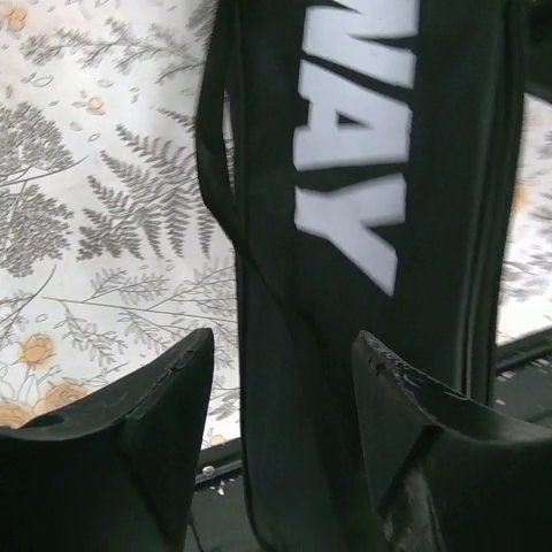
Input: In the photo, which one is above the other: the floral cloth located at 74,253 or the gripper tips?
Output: the floral cloth located at 74,253
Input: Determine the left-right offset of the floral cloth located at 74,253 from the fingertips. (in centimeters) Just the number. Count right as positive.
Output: -13.5
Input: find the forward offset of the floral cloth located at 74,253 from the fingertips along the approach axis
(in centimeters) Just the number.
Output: 11.5
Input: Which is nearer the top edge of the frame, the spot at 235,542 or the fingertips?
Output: the fingertips
